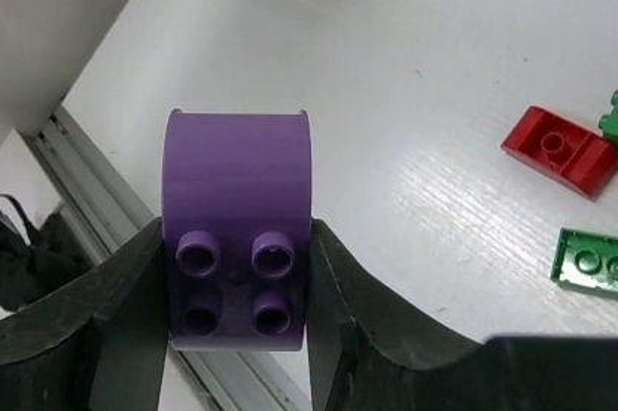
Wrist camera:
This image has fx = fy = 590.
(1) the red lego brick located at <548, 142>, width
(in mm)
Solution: approximately 35 mm
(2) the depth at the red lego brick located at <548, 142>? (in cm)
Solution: approximately 35.2 cm
